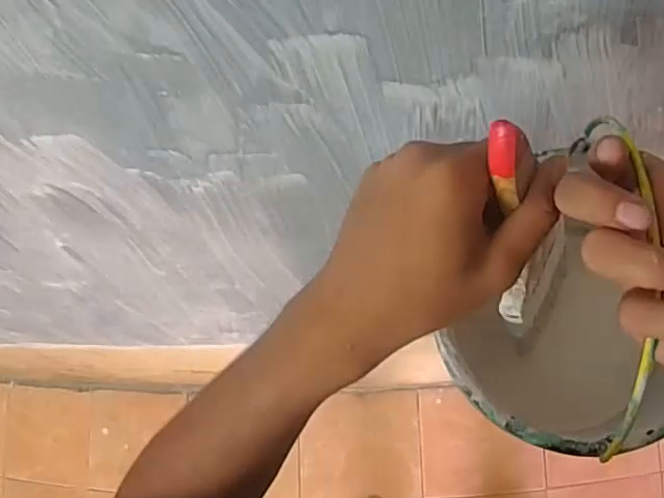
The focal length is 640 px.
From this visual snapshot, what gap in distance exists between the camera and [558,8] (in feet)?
1.210

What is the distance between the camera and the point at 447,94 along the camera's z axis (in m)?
0.463

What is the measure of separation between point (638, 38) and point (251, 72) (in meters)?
0.277

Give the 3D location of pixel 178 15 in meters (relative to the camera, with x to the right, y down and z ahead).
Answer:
(-0.100, -0.148, 0.381)

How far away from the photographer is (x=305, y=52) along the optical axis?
0.417m

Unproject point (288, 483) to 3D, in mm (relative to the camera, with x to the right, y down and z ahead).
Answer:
(-111, 582, 1501)

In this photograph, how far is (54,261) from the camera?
0.778 m

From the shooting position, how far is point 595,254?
228 mm

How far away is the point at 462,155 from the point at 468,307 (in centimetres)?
6.8

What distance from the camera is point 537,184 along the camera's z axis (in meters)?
0.277

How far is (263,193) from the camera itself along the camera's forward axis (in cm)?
61.2

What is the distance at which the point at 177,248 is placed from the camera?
2.440 ft

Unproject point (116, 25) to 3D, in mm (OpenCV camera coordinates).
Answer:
(-145, -146, 387)

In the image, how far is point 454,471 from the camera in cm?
145.1
